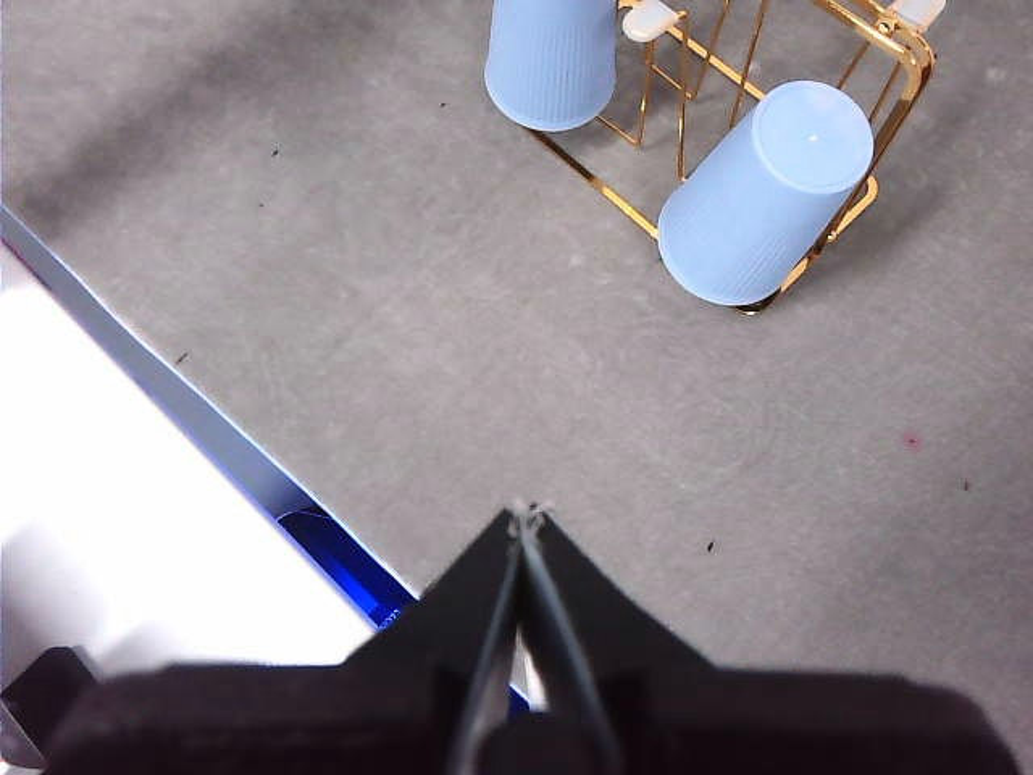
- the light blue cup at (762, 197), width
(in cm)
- 6.6 cm
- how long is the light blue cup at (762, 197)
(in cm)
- 12.6 cm
